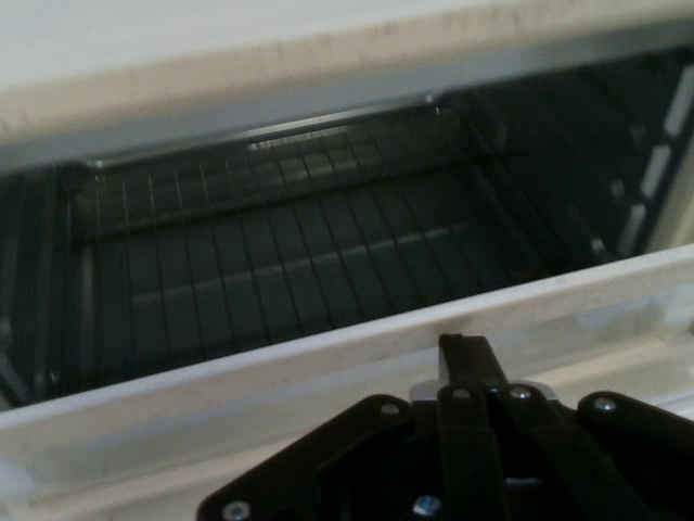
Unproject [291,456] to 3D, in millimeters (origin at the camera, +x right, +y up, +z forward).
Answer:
(-10, -35, 118)

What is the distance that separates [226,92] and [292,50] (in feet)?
0.093

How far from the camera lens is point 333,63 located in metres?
0.242

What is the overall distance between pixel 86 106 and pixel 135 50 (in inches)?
1.02

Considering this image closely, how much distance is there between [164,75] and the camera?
0.749ft

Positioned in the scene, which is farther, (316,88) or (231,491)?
(316,88)

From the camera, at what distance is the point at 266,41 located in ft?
0.762

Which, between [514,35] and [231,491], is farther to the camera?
[514,35]

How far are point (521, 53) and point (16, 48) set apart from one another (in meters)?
0.187

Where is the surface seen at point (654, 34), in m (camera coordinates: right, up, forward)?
(0.125, 0.092, 0.270)

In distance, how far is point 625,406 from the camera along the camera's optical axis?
13.3 centimetres

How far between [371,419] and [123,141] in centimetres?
15.8

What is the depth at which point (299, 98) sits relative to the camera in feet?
0.808

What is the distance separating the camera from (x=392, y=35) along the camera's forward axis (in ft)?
0.791

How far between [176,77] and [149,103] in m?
0.014

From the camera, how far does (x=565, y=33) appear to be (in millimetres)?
258

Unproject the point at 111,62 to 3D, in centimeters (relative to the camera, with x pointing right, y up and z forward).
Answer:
(-8.0, 6.7, 22.5)

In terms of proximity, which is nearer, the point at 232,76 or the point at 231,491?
the point at 231,491

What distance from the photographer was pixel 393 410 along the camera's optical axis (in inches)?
5.22

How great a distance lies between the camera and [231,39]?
0.232 meters
